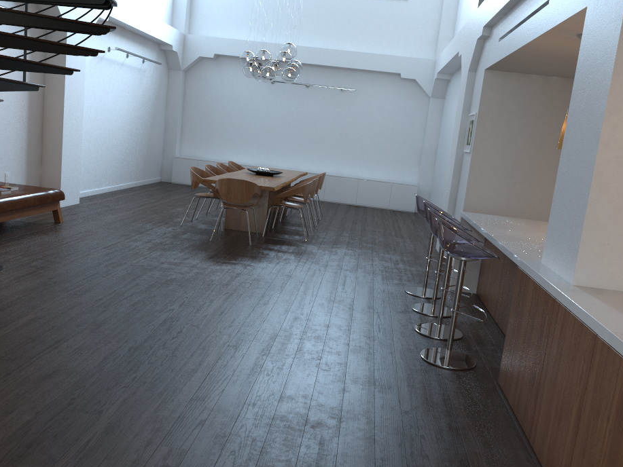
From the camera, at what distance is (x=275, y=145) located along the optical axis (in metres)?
14.0

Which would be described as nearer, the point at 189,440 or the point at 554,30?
the point at 189,440

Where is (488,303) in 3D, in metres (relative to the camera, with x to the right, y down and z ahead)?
(1.72, 0.68, 5.85)

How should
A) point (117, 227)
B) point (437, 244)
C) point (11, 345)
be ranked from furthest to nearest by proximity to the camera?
point (437, 244) > point (117, 227) > point (11, 345)

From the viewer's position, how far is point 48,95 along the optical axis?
869cm

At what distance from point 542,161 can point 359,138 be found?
21.8ft

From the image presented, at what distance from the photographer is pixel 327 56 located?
43.5ft

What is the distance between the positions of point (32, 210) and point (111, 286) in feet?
8.43

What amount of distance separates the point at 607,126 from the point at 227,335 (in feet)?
9.16

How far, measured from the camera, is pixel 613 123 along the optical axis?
10.1 ft

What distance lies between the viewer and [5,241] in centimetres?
646

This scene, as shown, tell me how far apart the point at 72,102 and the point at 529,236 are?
6.90 m

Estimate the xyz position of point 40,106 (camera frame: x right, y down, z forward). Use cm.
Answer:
(-387, -181, 863)

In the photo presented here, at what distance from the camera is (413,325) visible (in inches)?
201

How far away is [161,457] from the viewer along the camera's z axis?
270cm

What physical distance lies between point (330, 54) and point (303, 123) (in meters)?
1.63

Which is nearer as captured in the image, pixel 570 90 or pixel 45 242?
pixel 45 242

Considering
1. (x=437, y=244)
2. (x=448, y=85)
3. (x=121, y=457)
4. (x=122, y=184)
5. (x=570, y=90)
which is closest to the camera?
(x=121, y=457)

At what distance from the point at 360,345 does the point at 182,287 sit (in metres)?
1.86

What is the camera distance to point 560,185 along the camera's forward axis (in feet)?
11.9

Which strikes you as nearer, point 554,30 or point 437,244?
point 554,30

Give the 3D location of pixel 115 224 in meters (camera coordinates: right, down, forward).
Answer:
(-2.64, -0.12, 8.12)

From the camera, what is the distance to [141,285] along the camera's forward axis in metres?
5.38
